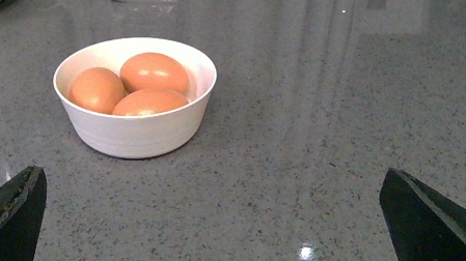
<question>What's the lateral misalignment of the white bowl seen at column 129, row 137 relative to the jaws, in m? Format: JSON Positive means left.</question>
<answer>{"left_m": 0.037}</answer>
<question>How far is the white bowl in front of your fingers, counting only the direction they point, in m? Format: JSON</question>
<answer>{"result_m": 0.141}</answer>
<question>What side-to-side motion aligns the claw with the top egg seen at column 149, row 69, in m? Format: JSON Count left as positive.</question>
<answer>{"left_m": 0.027}</answer>
